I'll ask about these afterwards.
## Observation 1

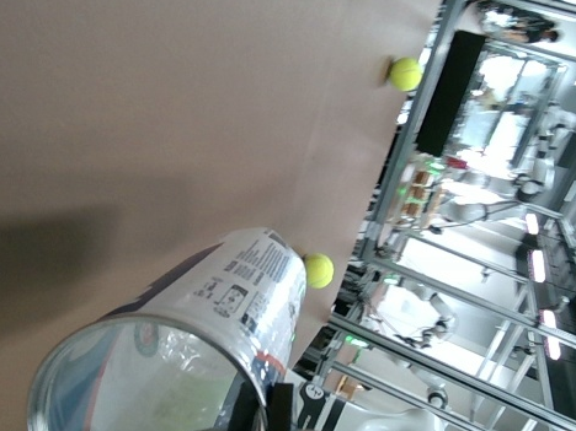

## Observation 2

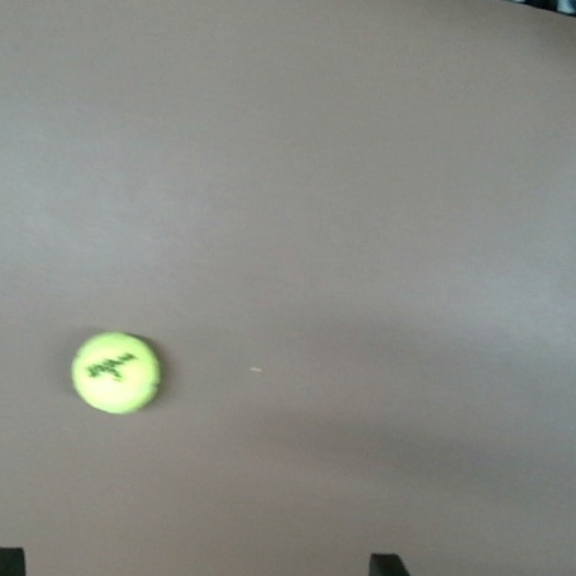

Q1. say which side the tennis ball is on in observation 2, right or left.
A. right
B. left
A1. B.

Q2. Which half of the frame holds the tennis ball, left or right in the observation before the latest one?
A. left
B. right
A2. B.

